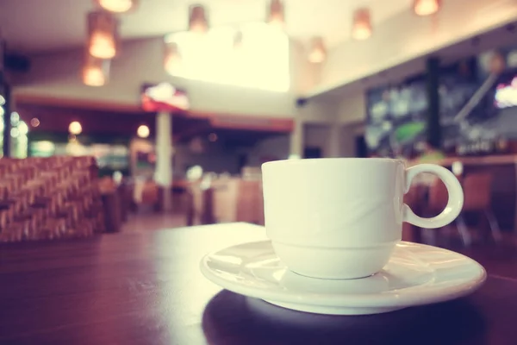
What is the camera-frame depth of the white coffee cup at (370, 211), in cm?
41.5
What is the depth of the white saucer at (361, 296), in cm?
39.6
